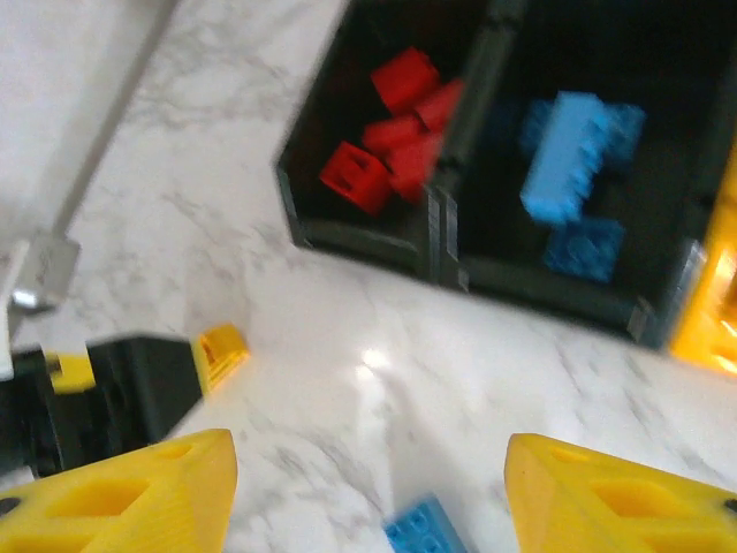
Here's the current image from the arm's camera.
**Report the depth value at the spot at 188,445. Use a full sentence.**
Measured from the camera, the spot at 188,445 is 8.3 centimeters away.

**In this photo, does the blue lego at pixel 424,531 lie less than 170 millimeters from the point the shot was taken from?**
no

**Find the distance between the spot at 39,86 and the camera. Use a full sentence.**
From the lens, the spot at 39,86 is about 54.1 centimeters away.

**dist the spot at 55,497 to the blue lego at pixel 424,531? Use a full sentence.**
The real-world distance between the spot at 55,497 and the blue lego at pixel 424,531 is approximately 22.1 centimeters.

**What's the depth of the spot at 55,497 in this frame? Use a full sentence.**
The spot at 55,497 appears at a camera distance of 6.5 centimeters.

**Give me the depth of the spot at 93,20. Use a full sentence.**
From where the picture was taken, the spot at 93,20 is about 57.1 centimeters away.

